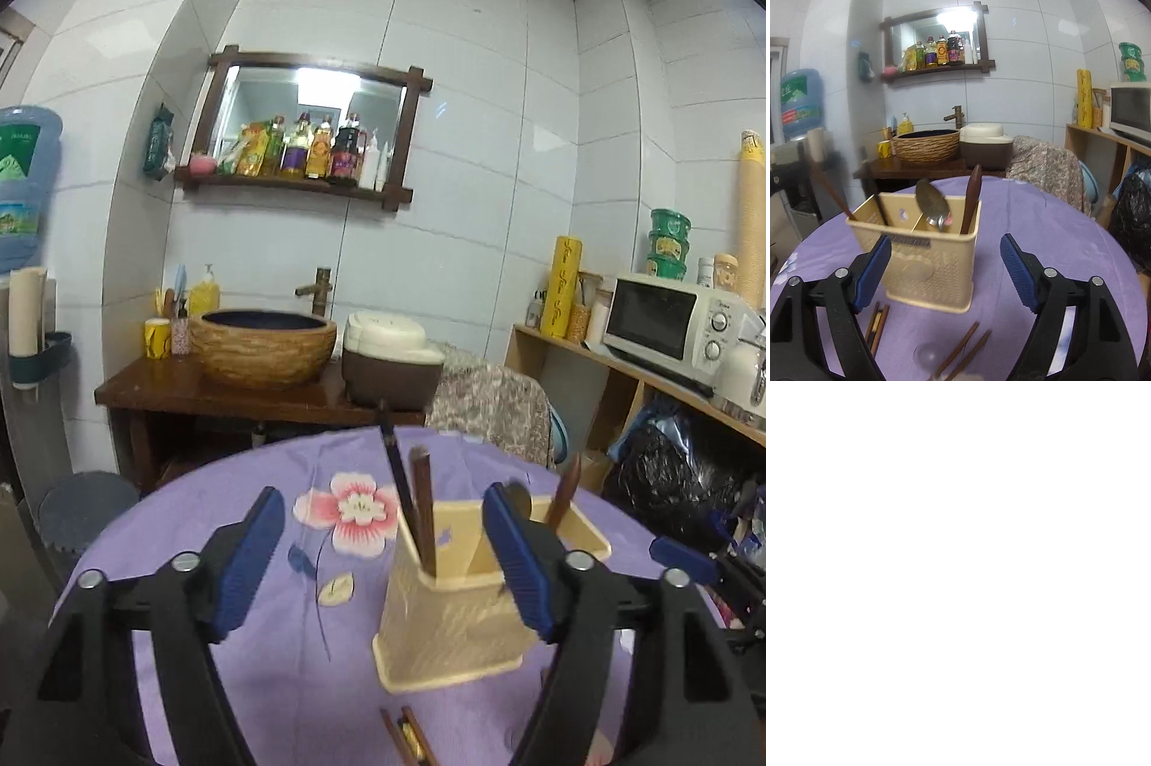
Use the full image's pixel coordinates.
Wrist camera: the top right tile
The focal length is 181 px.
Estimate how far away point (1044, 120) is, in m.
0.99
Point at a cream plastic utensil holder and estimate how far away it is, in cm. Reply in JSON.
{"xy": [927, 263], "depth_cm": 16.9}
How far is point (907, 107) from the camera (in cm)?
113.8
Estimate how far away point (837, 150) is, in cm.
91.8
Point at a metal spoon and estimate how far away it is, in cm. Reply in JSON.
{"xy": [931, 205], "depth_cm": 20.8}
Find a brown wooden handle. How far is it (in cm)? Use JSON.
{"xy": [972, 199], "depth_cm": 19.0}
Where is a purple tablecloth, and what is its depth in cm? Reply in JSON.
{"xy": [1047, 234], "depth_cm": 33.2}
